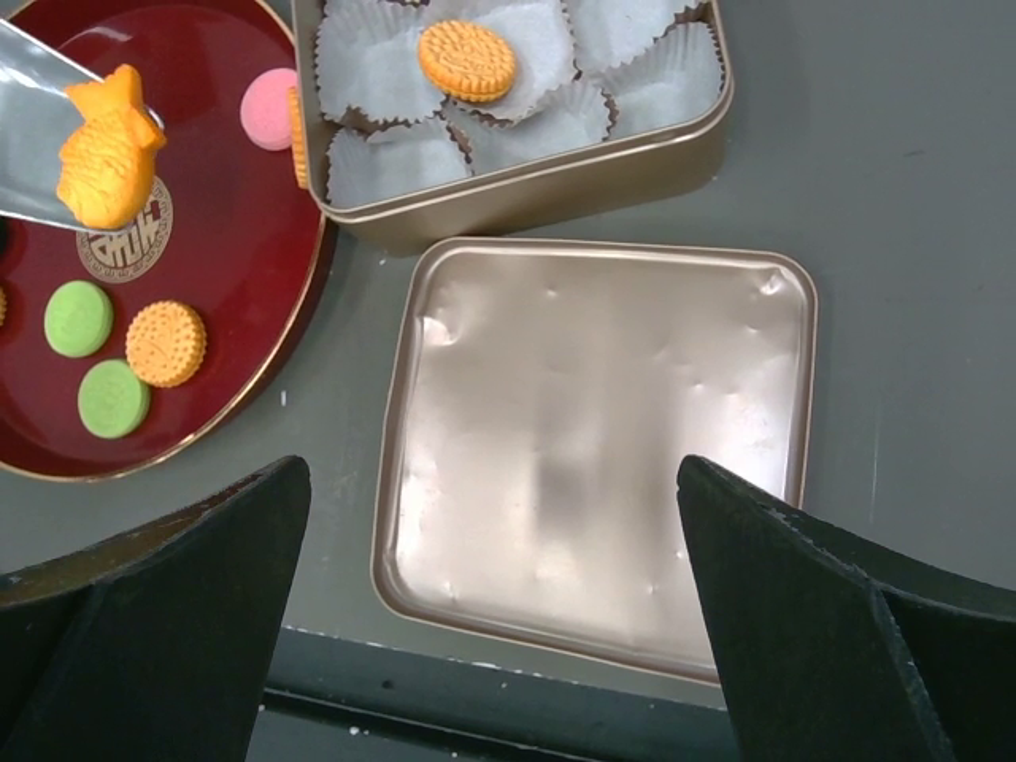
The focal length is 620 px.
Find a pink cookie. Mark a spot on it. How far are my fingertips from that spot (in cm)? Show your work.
Where the fingertips would meet: pixel (492, 470), depth ≈ 14.9 cm
Pink cookie: pixel (262, 107), depth ≈ 34.5 cm
Ahead = object depth - fingertip depth = 34.5 - 14.9 = 19.6 cm
Right of the fingertips ≈ -13.3 cm
Down from the fingertips ≈ -17.6 cm
Distance = sqrt(ahead^2 + right^2 + down^2) = sqrt(19.6^2 + (-13.3)^2 + (-17.6)^2) = 29.5 cm
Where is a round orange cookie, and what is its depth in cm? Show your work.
Pixel: (167, 329)
Edges: (165, 302), (165, 386)
Size in the image = 386 - 302 = 84 px
Real size ≈ 4.7 cm
Distance from the camera = focal length * real size / size in the image = 620 * 4.7 / 84 = 34.7 cm
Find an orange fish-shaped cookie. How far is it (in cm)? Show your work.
Pixel: (107, 157)
Edges: (104, 227), (120, 66)
Size in the image = sqrt((120 - 104)^2 + (227 - 66)^2) = 162 px
Real size ≈ 6.3 cm
Distance from the camera = focal length * real size / size in the image = 620 * 6.3 / 162 = 24.1 cm
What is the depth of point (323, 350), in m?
0.33
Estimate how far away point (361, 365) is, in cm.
32.5
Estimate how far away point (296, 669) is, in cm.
33.0
